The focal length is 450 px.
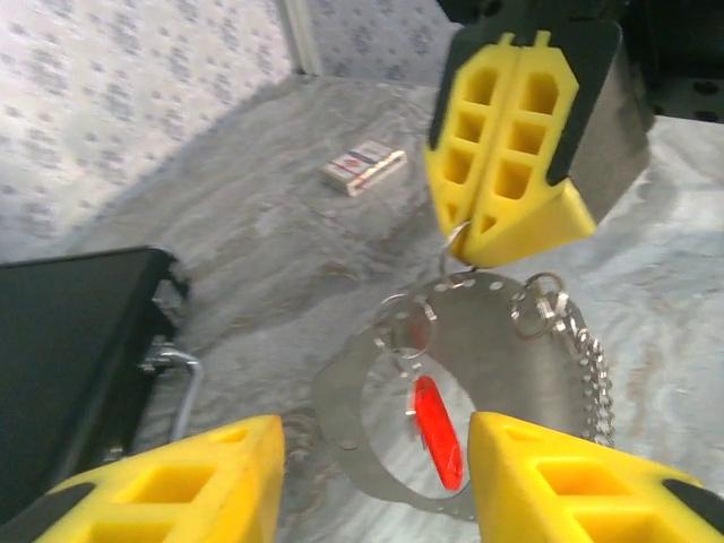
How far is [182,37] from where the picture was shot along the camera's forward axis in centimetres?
64.5

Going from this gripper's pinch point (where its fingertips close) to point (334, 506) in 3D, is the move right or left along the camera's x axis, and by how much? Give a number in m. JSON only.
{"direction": "left", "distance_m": 0.023}

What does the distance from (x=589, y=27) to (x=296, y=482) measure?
299mm

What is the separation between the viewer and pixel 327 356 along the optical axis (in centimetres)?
36.8

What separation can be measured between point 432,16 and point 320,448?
0.66 metres

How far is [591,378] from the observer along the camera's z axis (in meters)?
0.15

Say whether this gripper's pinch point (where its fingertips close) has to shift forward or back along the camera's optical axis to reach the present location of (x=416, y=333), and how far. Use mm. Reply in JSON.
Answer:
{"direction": "forward", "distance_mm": 59}

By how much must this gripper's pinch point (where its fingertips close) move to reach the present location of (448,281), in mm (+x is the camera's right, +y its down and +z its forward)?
(26, -32, 56)

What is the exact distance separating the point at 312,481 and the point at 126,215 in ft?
1.46

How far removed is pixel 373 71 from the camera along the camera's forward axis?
81.8 cm

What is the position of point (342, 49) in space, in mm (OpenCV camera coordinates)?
(-47, -413, 818)

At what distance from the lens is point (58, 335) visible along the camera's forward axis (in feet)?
1.13

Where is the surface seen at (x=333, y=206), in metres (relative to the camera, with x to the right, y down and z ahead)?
(-0.039, -0.075, 0.508)

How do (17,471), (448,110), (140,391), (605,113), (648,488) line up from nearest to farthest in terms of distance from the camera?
(648,488), (605,113), (448,110), (17,471), (140,391)

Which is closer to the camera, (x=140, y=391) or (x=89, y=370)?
(x=89, y=370)

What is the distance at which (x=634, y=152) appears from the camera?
0.13 meters

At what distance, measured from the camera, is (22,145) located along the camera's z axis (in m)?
0.50

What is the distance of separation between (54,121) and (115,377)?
0.38 metres

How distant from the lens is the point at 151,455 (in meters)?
0.07

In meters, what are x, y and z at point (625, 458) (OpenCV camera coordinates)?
(0.041, 0.030, 0.070)

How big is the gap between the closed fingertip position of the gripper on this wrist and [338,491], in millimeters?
229

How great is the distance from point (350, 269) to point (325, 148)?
23.9 centimetres

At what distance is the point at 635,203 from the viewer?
43.0cm

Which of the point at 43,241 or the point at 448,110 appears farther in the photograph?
the point at 43,241

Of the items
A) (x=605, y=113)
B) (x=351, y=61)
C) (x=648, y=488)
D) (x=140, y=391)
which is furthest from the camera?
(x=351, y=61)

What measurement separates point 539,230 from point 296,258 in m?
0.35

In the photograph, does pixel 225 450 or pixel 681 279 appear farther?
pixel 681 279
